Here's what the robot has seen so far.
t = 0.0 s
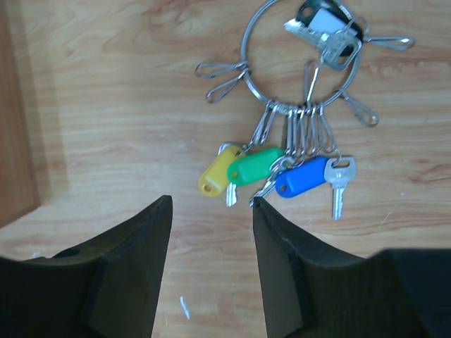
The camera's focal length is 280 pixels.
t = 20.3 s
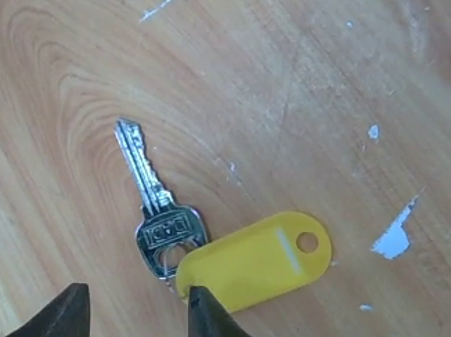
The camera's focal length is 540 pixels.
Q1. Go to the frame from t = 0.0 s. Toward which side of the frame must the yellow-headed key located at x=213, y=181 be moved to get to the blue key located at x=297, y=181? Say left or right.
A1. Right

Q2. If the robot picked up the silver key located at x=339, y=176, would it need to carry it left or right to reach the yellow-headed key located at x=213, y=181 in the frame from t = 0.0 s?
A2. Left

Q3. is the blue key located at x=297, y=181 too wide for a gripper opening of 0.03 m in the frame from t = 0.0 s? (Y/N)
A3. N

